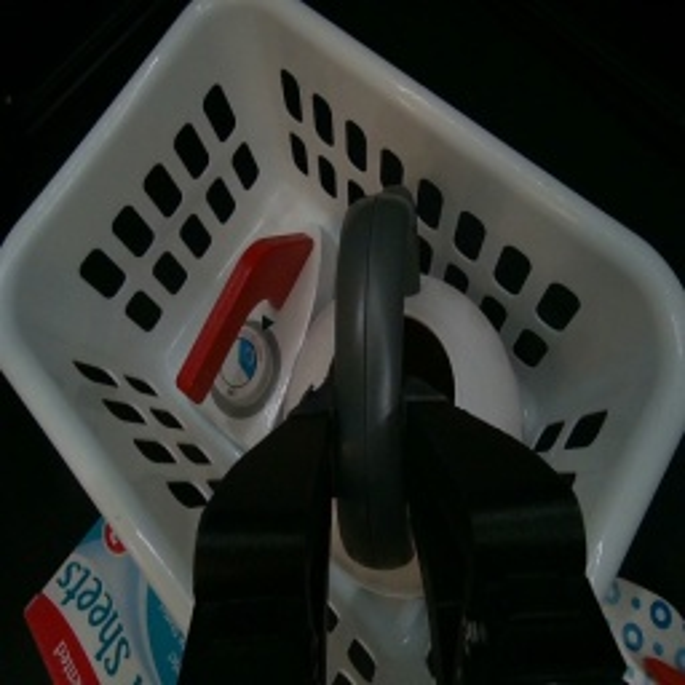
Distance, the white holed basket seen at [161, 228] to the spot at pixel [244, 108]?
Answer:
Around 0.076 m
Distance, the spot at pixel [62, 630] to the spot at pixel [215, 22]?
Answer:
Around 0.261 m
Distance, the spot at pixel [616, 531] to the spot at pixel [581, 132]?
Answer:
Around 0.255 m
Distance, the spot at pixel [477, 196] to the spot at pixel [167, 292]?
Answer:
Around 0.195 m
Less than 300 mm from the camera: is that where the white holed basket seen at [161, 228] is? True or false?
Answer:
True
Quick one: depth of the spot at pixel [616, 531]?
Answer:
Around 0.145 m
